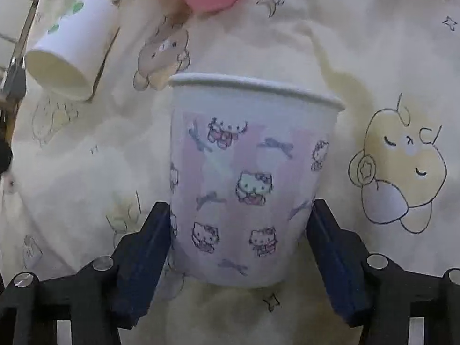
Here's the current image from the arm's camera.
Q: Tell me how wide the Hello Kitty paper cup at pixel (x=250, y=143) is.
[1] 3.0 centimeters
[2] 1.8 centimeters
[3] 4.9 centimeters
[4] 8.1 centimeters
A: [3] 4.9 centimeters
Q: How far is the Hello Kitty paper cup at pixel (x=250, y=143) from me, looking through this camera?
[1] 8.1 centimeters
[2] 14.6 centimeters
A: [1] 8.1 centimeters
